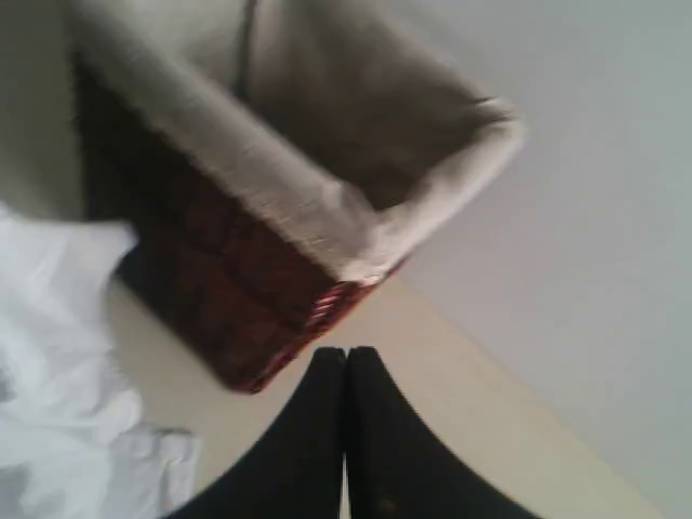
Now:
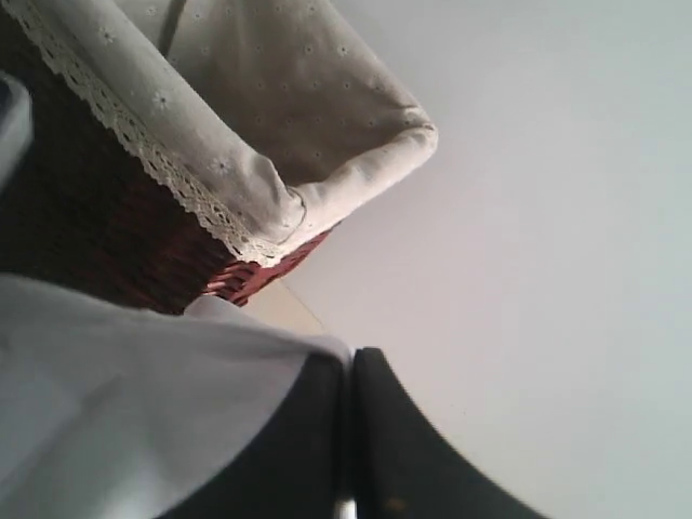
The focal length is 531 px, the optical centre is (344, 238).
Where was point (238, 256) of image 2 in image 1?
[340, 278]
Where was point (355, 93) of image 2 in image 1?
[428, 93]
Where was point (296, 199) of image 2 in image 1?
[384, 224]
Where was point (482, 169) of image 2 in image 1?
[573, 146]
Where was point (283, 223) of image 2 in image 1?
[376, 248]
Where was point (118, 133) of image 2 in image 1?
[216, 178]
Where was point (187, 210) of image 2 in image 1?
[286, 241]
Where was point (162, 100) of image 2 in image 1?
[248, 151]
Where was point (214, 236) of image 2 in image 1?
[313, 262]
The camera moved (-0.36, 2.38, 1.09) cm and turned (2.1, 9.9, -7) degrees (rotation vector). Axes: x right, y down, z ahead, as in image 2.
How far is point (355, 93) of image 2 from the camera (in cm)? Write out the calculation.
In image 1: (428, 93)
Lens distortion: small
With the camera's turn undone = (428, 93) rotated by (-2.1, -9.9, 7) degrees = (351, 121)
Disparity in y = 121 − 93 = 28 px
Pixels from centre = 121 − 238 = -117 px
Depth = (focal length × move down − pixels from centre × move ahead) / disparity = (531 × 2.38 − (-117) × 1.09) / 28 = (1263.78 − (-127.53)) / 28 = 1391.31 / 28 = 49.7 cm
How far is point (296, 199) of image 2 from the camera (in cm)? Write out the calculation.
In image 1: (384, 224)
Lens distortion: small
With the camera's turn undone = (384, 224) rotated by (-2.1, -9.9, 7) degrees = (292, 243)
Disparity in y = 243 − 199 = 44 px
Pixels from centre = 243 − 238 = 5 px
Depth = (focal length × move down − pixels from centre × move ahead) / disparity = (531 × 2.38 − 5 × 1.09) / 44 = (1263.78 − 5.45) / 44 = 1258.33 / 44 = 28.6 cm
